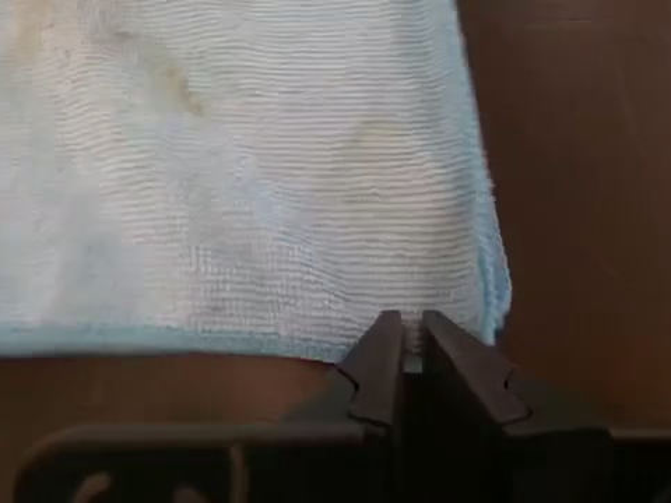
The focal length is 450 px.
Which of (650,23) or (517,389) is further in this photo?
(650,23)

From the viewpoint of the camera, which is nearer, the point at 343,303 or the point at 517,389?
the point at 517,389

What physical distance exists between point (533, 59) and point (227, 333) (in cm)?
11.1

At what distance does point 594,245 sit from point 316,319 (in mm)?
72

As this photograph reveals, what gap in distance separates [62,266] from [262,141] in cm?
6.0

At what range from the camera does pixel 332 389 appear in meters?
0.07

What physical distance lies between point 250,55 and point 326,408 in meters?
0.10

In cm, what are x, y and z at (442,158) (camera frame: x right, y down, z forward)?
(2.7, -2.4, 11.4)

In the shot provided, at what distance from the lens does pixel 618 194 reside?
11.2 centimetres

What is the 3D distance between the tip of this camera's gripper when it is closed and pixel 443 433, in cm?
2.8

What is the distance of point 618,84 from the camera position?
12.0 cm

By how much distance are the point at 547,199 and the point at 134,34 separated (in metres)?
0.12

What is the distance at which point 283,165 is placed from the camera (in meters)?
0.12

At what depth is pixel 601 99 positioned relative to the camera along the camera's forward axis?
0.12 m

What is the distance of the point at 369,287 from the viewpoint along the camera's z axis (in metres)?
0.11

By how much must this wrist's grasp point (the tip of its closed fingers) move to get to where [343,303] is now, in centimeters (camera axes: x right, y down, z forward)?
(-1.7, -0.7, 0.1)

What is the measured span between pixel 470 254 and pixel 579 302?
2.9 centimetres

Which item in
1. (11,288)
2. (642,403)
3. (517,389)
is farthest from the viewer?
(11,288)

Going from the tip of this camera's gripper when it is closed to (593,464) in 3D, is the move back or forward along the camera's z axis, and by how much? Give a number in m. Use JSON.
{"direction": "back", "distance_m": 0.071}

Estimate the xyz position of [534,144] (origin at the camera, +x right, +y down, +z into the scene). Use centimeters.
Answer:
(5.3, -2.9, 11.7)

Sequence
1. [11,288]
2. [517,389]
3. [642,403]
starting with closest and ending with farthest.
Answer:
1. [517,389]
2. [642,403]
3. [11,288]

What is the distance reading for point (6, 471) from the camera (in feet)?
0.35

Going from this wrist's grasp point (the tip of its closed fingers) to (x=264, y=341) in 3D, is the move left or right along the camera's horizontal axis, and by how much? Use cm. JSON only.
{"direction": "left", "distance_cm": 3.5}

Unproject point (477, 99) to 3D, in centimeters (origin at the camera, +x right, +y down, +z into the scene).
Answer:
(3.9, -4.2, 12.2)

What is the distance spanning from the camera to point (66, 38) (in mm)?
137

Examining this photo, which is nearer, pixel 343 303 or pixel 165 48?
pixel 343 303

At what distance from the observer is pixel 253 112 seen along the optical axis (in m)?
0.13
